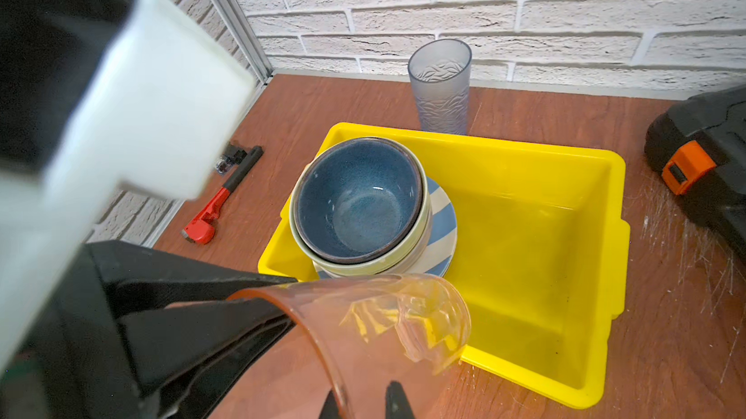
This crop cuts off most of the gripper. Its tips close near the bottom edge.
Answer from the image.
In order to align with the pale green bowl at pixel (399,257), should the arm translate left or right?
Right.
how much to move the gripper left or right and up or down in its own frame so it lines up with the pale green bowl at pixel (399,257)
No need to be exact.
Right by 38 millimeters; down by 72 millimeters.
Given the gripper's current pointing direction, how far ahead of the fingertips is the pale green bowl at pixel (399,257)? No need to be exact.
198 millimeters.
